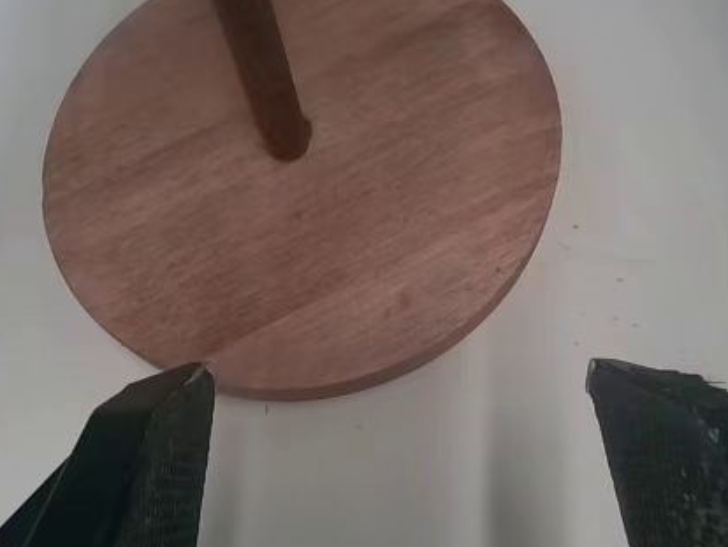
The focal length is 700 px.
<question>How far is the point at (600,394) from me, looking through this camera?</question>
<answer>around 10.0 cm</answer>
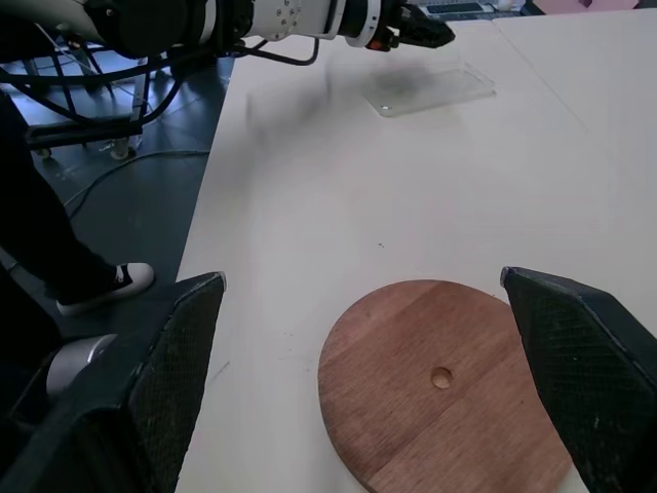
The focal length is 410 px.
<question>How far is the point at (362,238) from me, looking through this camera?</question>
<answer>around 31.6 cm</answer>
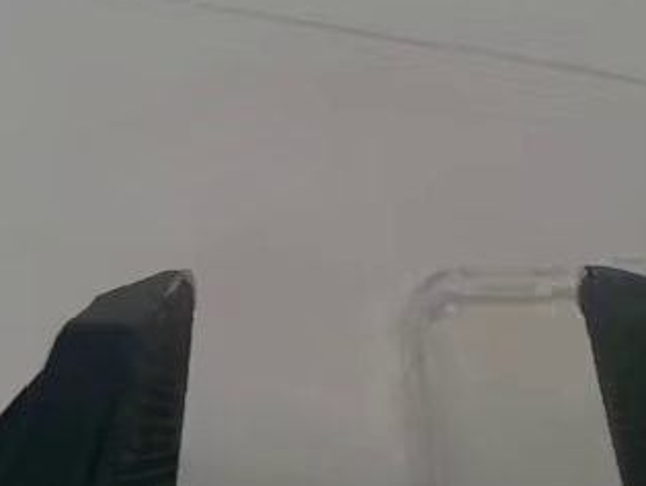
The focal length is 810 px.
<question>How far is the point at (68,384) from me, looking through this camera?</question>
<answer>around 7.2 cm</answer>
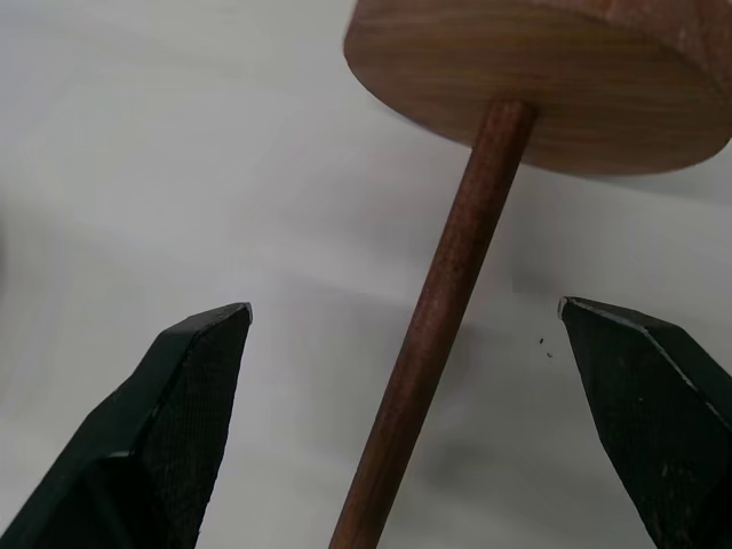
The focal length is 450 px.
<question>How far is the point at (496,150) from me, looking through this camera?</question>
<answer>around 10.9 cm</answer>
